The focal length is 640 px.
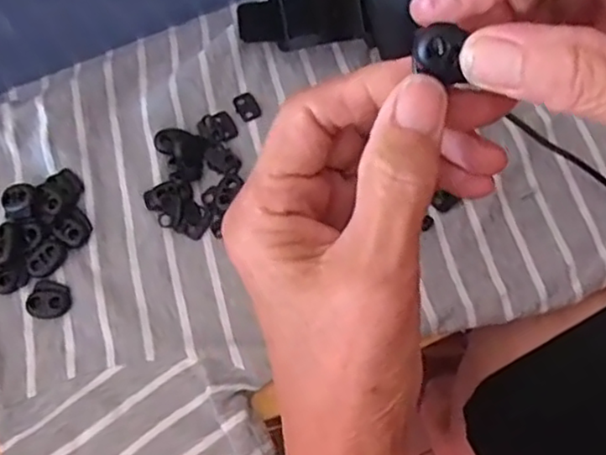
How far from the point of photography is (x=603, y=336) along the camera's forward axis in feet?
1.213

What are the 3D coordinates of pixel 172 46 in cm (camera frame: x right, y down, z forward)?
(-7.7, -10.7, 38.2)

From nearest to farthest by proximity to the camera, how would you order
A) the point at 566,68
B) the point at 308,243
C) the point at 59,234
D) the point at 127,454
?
1. the point at 566,68
2. the point at 308,243
3. the point at 127,454
4. the point at 59,234

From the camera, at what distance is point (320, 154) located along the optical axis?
7.95 inches

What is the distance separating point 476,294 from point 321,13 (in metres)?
0.173

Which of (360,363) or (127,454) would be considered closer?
(360,363)

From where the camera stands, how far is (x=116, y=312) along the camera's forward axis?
33.1 centimetres

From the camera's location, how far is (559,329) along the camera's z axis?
1.232ft

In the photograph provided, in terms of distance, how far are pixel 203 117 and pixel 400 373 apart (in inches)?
8.60

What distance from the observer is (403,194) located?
7.17 inches

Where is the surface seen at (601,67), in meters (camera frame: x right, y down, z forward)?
(0.078, -0.042, 0.167)

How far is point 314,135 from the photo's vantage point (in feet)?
0.656

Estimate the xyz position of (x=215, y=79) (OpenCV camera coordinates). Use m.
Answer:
(-0.051, -0.085, 0.370)

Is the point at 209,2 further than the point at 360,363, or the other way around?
the point at 209,2

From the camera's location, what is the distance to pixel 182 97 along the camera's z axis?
0.365 m

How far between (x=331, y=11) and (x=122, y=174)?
0.146 metres

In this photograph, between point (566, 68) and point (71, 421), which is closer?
point (566, 68)

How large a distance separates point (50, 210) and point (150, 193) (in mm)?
53

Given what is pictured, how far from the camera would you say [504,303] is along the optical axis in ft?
1.078

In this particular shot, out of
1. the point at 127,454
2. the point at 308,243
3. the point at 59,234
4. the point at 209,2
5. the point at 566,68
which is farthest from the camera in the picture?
the point at 209,2

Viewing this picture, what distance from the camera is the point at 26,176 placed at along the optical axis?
1.182ft

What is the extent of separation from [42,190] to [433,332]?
218 millimetres

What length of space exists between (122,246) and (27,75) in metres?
0.120
